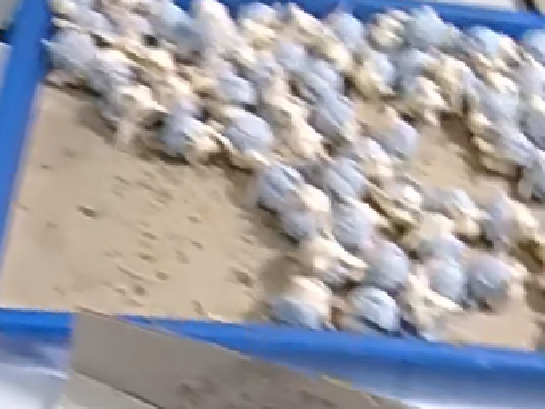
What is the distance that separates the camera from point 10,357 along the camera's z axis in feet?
1.448

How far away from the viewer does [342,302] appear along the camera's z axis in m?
0.451

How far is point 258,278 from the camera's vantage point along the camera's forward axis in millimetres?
474

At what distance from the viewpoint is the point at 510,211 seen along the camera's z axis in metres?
0.494

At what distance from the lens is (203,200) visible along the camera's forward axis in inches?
19.40

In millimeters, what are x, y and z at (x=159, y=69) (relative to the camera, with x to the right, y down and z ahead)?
(-62, -74, 517)

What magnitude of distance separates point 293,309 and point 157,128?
0.412 feet

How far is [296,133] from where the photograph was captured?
500 millimetres

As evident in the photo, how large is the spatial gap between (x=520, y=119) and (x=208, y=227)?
18.8 cm

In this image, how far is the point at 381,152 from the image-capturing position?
51.1cm

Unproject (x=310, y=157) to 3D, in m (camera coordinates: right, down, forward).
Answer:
(0.020, -0.025, 0.499)

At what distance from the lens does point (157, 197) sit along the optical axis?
49.2 centimetres

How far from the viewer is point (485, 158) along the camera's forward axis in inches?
21.02

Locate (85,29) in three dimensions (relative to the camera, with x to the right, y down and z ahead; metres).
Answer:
(-0.105, -0.098, 0.529)
